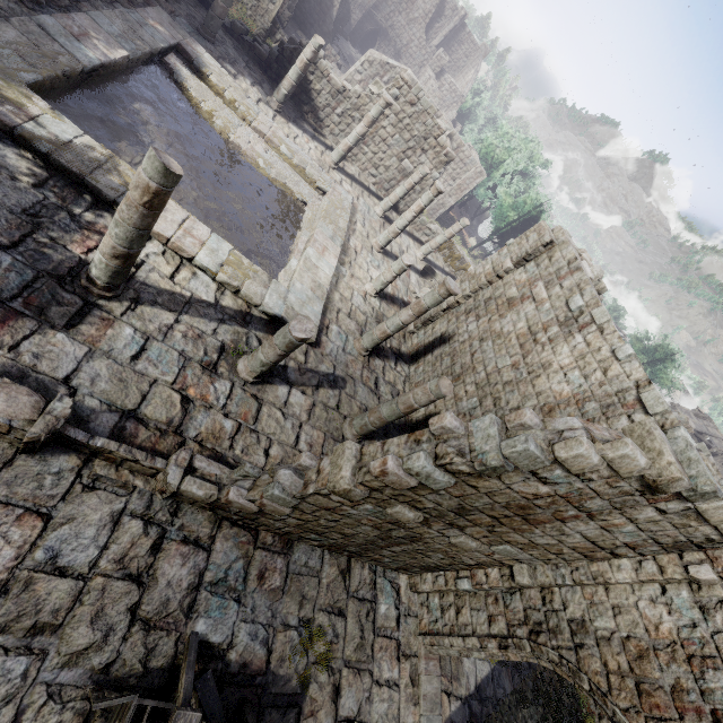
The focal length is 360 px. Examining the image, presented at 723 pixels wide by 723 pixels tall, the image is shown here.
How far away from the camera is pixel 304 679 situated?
6.59 meters

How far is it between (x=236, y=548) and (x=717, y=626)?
314 inches

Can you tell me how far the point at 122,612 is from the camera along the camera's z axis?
5.33m

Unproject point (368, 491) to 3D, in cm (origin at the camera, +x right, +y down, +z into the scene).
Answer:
(11, 201, 556)

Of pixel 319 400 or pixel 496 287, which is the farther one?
pixel 496 287

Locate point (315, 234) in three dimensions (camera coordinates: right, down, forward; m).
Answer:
(-1.70, -4.71, 13.41)

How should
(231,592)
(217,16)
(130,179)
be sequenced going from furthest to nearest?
1. (217,16)
2. (130,179)
3. (231,592)

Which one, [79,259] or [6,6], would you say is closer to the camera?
[79,259]

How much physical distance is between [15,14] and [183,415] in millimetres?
10527

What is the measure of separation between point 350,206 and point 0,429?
48.8 ft

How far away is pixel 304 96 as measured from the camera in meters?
18.3

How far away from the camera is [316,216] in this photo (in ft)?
48.7

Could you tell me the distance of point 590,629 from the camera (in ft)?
21.5

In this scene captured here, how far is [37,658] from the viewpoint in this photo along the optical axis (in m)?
4.57

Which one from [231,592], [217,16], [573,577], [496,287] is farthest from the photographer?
[217,16]

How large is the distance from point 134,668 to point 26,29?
1311 cm

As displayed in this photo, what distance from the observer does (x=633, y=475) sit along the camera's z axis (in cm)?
447

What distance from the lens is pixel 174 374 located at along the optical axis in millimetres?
7500

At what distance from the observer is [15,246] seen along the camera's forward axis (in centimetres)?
640

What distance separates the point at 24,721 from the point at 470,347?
497 inches

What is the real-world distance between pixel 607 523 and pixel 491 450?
2.66 metres

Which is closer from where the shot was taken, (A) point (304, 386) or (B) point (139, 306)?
(B) point (139, 306)

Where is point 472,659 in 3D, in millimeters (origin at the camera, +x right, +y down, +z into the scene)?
(3013, 8061, 9789)
